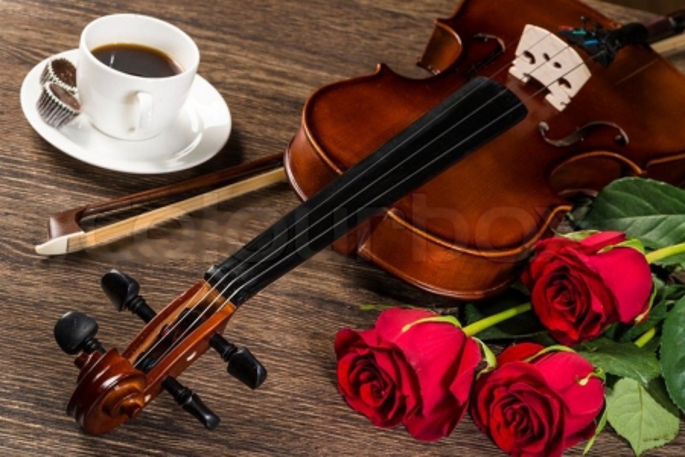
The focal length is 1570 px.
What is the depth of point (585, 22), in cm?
111.4
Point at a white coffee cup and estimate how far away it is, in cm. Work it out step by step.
Pixel: (133, 92)
Edge pixels: (117, 137), (149, 17)
Size in the image = √((149 − 117)² + (137 − 17)²) = 124 px
Real size ≈ 7.4 cm
Depth = focal length × real size ÷ size in the image = 1570 × 7.4 ÷ 124 = 93.7 cm
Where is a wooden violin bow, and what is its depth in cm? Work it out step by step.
Pixel: (117, 230)
Edge pixels: (35, 249), (282, 169)
Size in the image = √((282 − 35)² + (249 − 169)²) = 260 px
Real size ≈ 14.9 cm
Depth = focal length × real size ÷ size in the image = 1570 × 14.9 ÷ 260 = 90.0 cm
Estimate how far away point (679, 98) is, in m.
1.092
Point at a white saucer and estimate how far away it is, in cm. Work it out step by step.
Pixel: (142, 154)
Edge pixels: (29, 122), (227, 139)
Size in the image = √((227 − 29)² + (139 − 122)²) = 199 px
Real size ≈ 12.0 cm
Depth = focal length × real size ÷ size in the image = 1570 × 12.0 ÷ 199 = 94.7 cm
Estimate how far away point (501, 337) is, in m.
0.912
